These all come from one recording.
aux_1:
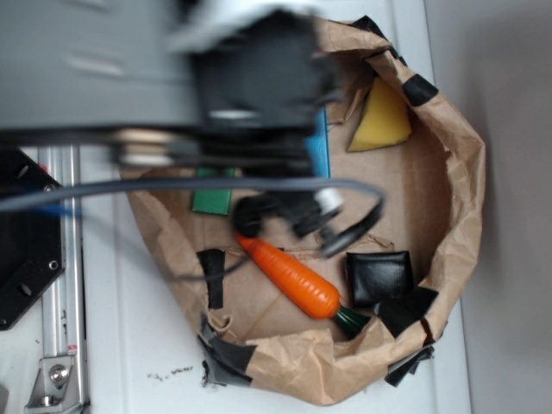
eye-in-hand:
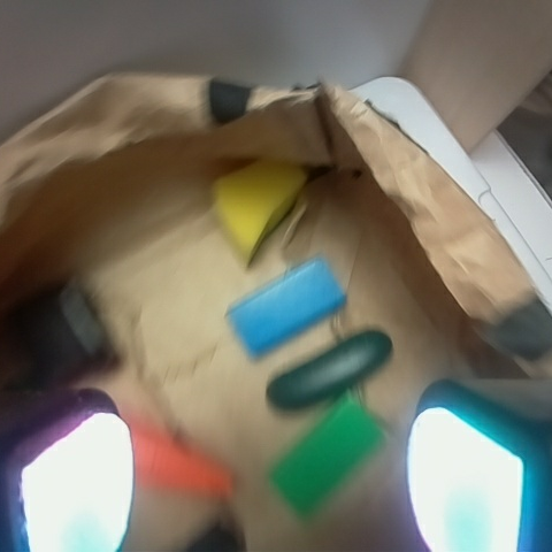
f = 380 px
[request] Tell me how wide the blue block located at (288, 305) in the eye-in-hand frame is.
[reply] 0.030 metres
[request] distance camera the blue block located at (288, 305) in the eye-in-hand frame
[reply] 0.196 metres
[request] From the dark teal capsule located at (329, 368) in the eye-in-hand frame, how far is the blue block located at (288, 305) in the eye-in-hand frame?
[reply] 0.038 metres
